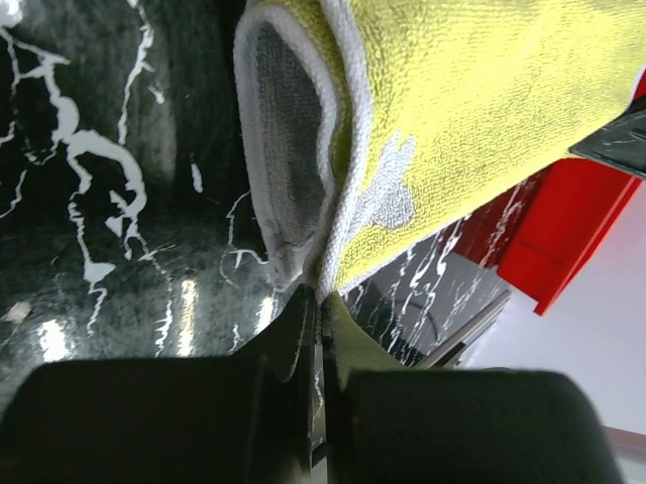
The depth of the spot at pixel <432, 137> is 13.7 centimetres.
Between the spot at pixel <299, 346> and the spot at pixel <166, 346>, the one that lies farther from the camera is the spot at pixel <166, 346>.
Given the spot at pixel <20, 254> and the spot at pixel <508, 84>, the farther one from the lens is the spot at pixel <508, 84>.
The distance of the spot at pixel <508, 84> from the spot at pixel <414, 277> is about 18.2 centimetres.
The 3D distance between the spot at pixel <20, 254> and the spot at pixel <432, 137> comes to 12.7 centimetres.
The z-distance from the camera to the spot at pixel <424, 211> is 14.8 centimetres.
